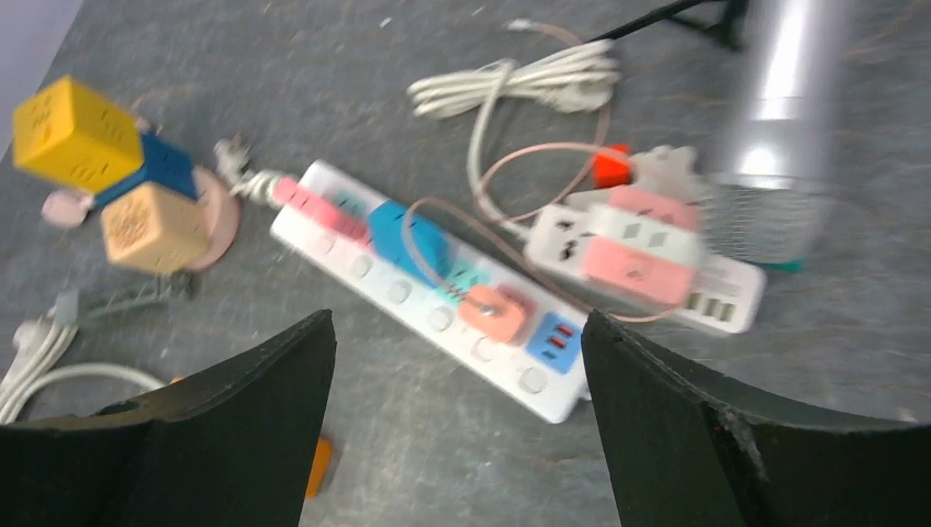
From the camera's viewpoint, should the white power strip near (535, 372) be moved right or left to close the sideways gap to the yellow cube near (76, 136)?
left
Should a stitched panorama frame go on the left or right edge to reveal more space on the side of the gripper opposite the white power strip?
left
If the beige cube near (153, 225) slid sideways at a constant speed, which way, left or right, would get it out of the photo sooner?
left
